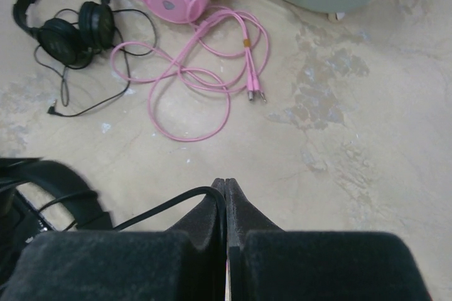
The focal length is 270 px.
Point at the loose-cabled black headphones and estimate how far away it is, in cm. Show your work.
Location: (72, 44)
Endpoints: (28, 34), (113, 34)
Span in the image = 113 − 28 = 85 px
Real span ≈ 12.8 cm
Distance = focal length × real span ÷ span in the image = 270 × 12.8 ÷ 85 = 40.7 cm
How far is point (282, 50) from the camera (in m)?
0.433
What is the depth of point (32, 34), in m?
0.425
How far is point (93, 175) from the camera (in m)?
0.447
